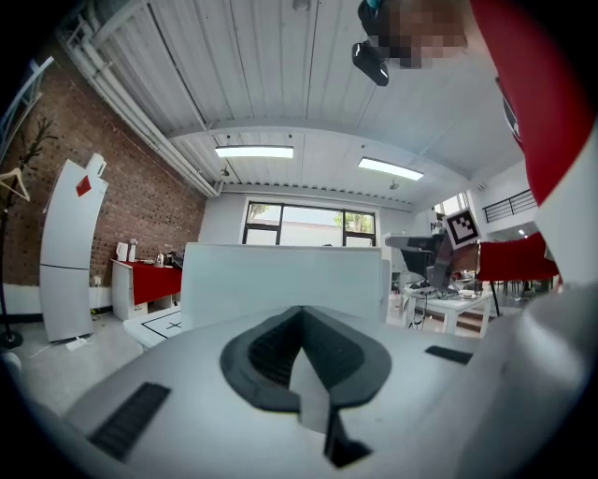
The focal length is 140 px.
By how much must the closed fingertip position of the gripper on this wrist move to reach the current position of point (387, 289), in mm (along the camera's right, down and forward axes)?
(178, 53, 153)

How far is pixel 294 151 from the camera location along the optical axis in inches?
83.73

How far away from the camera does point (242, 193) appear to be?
324.6cm

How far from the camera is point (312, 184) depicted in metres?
3.13

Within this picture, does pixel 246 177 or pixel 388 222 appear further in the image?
pixel 388 222

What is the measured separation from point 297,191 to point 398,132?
232.4cm

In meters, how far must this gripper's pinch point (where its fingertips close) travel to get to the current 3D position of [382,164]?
2.28

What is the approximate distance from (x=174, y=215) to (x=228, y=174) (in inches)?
51.89

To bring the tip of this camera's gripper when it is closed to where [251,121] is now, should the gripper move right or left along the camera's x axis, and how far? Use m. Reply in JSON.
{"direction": "left", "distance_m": 0.634}

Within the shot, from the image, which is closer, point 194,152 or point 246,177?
point 194,152

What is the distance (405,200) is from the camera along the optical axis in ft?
10.85

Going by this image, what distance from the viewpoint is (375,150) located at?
187.4 centimetres

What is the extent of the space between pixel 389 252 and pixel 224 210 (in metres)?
3.95

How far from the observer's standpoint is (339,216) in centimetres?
356.4

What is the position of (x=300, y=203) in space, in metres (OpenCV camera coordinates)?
(0.019, -0.913, 3.487)

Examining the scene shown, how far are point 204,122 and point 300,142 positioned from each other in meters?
1.49

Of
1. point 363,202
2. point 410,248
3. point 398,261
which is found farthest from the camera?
point 363,202

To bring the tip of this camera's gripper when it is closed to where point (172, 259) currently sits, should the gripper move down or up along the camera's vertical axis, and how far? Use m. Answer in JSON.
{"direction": "down", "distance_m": 0.258}

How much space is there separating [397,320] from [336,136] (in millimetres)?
3157

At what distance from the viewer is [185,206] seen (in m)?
2.41

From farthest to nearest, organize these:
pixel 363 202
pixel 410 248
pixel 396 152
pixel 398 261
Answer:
pixel 363 202 > pixel 398 261 > pixel 396 152 > pixel 410 248

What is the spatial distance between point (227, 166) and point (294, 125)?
1783mm

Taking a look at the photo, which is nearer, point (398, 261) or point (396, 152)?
point (396, 152)

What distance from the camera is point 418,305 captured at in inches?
35.14

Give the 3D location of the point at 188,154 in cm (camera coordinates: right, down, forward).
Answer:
(-212.1, -161.7, 203.0)

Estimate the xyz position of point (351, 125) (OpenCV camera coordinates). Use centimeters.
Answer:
(69.5, -152.0, 151.8)

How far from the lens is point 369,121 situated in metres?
1.39
